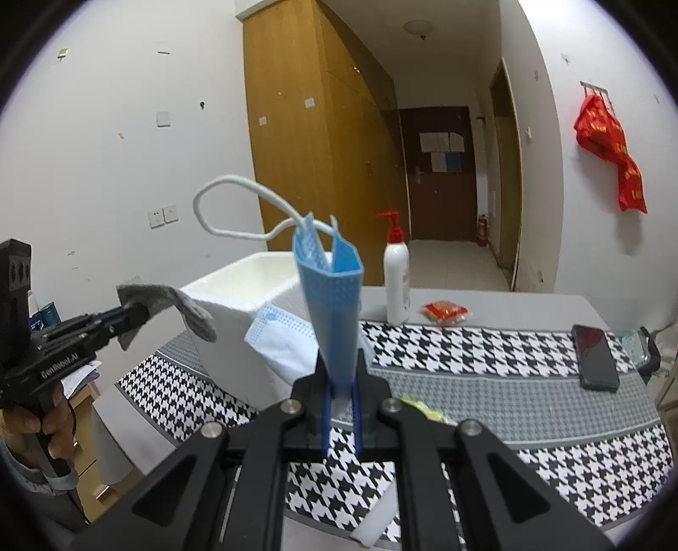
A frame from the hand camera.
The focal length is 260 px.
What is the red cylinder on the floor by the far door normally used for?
It looks like a fire extinguisher, which is used for putting out small fires.
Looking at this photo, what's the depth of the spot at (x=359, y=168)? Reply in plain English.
Depth: 1.796 m.
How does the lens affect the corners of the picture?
The corners are dark and the view looks curved, as with a wide-angle lens.
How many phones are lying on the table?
One
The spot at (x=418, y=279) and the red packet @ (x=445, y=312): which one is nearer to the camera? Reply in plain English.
The red packet @ (x=445, y=312) is closest.
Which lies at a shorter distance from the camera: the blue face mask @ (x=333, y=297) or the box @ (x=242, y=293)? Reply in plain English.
I'd say the blue face mask.
